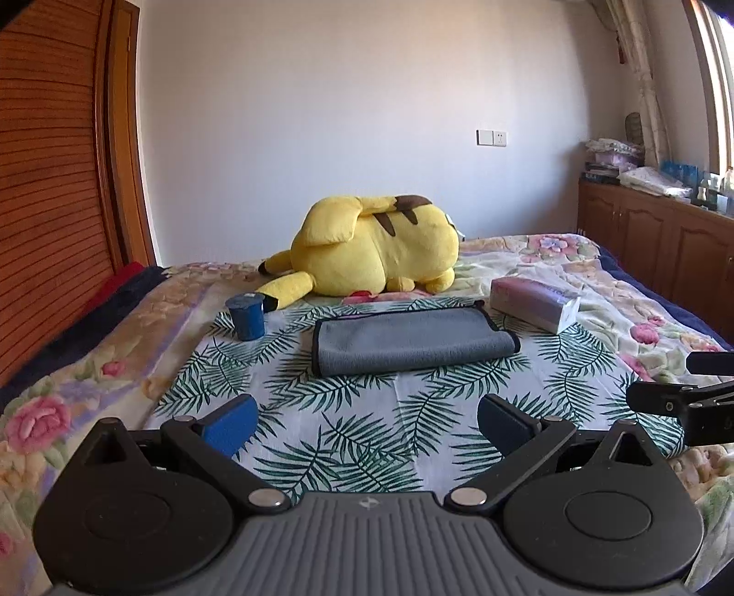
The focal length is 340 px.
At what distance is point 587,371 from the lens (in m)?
0.400

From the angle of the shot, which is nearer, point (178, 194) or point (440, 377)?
point (440, 377)

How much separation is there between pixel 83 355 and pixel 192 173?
4.645ft

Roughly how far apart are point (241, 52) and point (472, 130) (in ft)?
4.142

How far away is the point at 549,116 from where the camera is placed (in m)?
1.497

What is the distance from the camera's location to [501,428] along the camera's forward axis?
0.358ft

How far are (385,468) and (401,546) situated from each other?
0.271 metres

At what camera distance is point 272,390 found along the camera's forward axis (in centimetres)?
41.2

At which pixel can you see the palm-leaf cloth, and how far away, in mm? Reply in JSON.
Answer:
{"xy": [367, 413], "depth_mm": 366}

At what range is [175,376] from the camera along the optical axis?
0.465 m

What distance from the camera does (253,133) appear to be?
4.961 ft

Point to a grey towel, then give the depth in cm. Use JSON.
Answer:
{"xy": [407, 339], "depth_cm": 48.9}

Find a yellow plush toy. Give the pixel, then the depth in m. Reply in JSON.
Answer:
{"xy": [380, 247], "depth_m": 0.734}

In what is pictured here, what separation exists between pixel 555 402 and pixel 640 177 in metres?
1.505

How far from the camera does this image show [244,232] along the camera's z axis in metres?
1.708

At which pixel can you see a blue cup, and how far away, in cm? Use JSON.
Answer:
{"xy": [247, 316], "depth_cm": 52.3}

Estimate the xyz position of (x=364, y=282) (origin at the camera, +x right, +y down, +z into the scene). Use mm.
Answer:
(-6, -33, 726)

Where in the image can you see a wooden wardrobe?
(49, 183)

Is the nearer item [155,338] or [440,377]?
[440,377]

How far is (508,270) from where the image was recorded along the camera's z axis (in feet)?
2.856

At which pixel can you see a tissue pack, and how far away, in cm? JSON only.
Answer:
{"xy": [534, 302], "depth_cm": 52.5}

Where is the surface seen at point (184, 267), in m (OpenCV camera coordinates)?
(-0.548, -0.097, 0.921)

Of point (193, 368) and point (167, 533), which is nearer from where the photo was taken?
point (167, 533)
